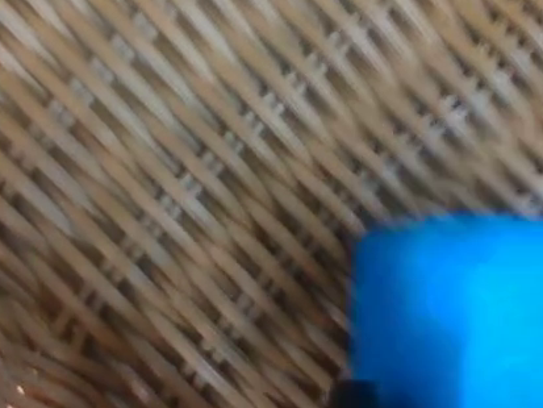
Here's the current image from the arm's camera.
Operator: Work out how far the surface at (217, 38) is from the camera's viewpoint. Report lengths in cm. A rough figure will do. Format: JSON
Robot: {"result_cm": 15}
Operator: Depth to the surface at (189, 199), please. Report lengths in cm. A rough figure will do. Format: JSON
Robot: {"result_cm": 14}
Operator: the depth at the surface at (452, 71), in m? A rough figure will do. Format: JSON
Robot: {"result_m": 0.15}
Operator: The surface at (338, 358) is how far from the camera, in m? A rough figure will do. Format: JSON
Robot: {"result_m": 0.15}
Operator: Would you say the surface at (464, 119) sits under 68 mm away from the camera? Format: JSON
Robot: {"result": false}
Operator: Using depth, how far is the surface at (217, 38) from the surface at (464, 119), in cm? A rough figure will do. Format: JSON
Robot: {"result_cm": 5}
